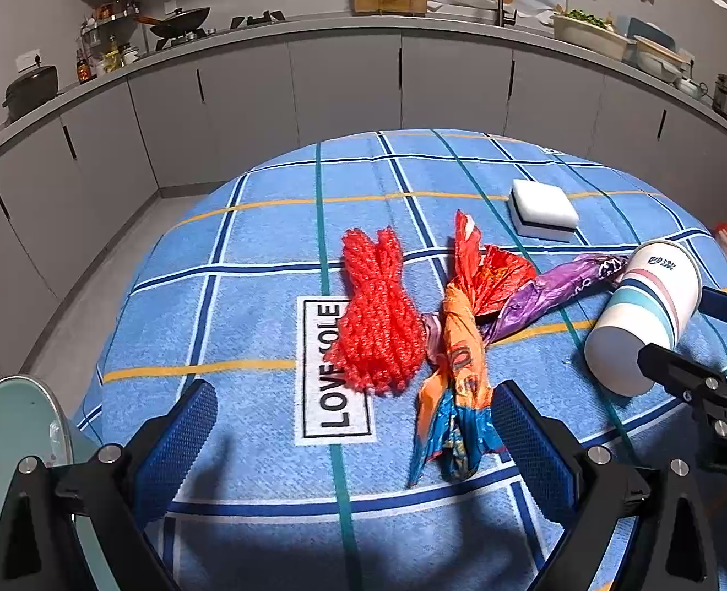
**Question:** What is the depth value of the point at column 607, row 258, in centimetres?
**Answer:** about 19.8 cm

**Question:** What is the depth value of the white sponge block at pixel column 542, row 208, in centimetres?
**Answer:** about 24.8 cm

**Question:** What is the depth value of the point at column 277, row 7, in centimetres?
**Answer:** about 125.1 cm

**Question:** What is the depth value of the point at column 522, row 360, in centimetres?
**Answer:** about 17.8 cm

**Question:** What is the depth value of the countertop at pixel column 299, row 23, in centimetres?
**Answer:** about 92.4 cm

**Question:** What is the depth value of the point at column 131, row 73, in centimetres?
**Answer:** about 102.9 cm

